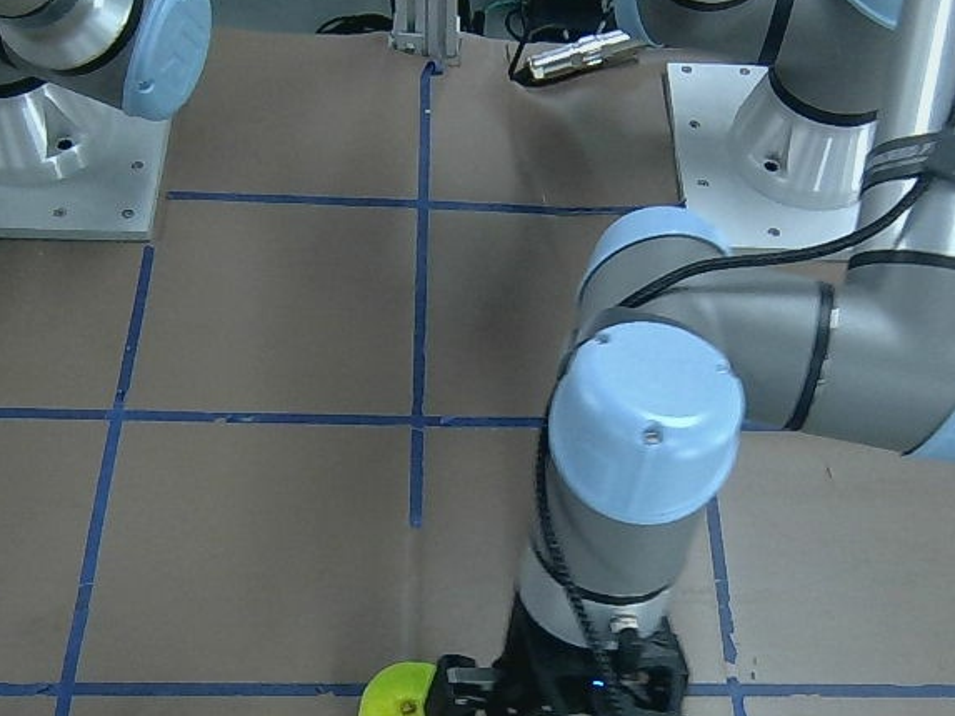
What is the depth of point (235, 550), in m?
0.904
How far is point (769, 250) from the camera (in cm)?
107.5
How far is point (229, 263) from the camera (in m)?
1.043
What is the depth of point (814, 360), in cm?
54.2
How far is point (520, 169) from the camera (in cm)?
111.9
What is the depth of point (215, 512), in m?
0.917
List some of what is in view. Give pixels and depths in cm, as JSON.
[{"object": "silver metal cylinder", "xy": [585, 52], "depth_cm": 117.8}]
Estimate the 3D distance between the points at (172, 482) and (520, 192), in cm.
43.3
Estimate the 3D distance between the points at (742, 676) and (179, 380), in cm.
52.5
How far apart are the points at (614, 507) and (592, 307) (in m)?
0.118
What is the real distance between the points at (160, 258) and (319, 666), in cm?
42.7
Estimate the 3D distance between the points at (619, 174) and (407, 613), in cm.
50.7
